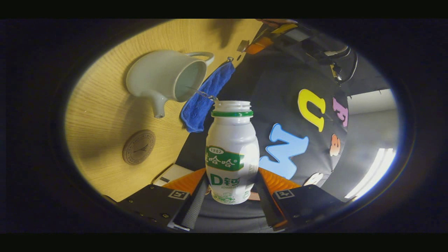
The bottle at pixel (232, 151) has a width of 5 centimetres.
